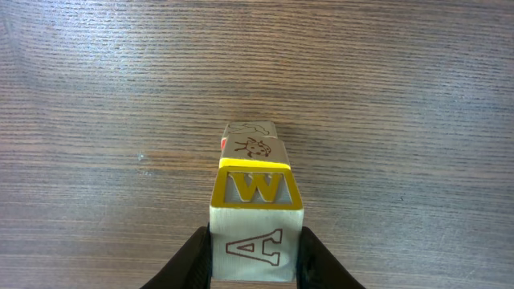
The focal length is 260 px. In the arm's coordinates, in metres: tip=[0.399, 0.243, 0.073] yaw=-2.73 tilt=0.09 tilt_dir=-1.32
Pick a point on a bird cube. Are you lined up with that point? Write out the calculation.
Bird cube: at (246, 128)
Where the gripper would land: (254, 239)
Offset right in the picture ≈ -0.003 m
Offset up in the picture ≈ 0.022 m
Picture right, in the arm's axes = (cos(yaw), sin(yaw)) = (cos(-2.73), sin(-2.73)) = (-0.916, -0.400)
Picture up, in the arm's axes = (-sin(yaw), cos(yaw)) = (0.400, -0.916)
Move = offset right × picture right + offset up × picture up = -0.003 × (-0.916, -0.400) + 0.022 × (0.400, -0.916) = (0.012, -0.019) m
Target = tip + move = (0.399, 0.243) + (0.012, -0.019) = (0.411, 0.224) m
Distance to move = √(0.012² + (-0.019)²) = 0.022 m
Lined up (within 0.02 m)? 0.022 ≥ 0.02, so no
